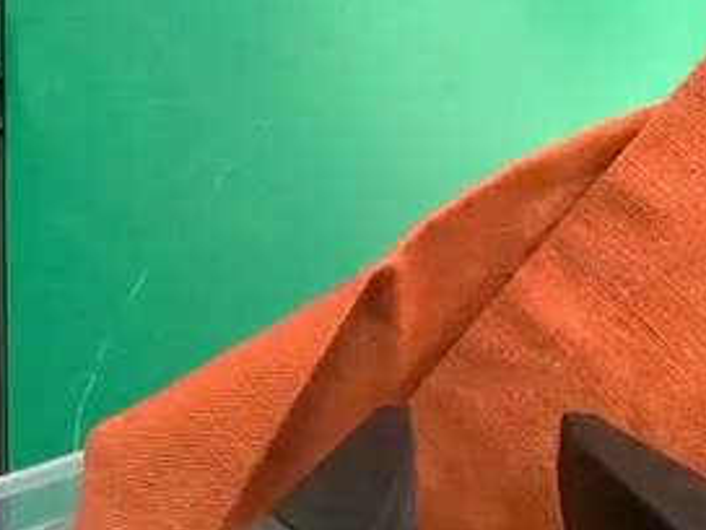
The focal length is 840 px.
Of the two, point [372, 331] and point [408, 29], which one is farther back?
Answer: Point [408, 29].
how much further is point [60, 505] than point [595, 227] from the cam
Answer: Roughly 58 mm.
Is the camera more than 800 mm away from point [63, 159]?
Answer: No.
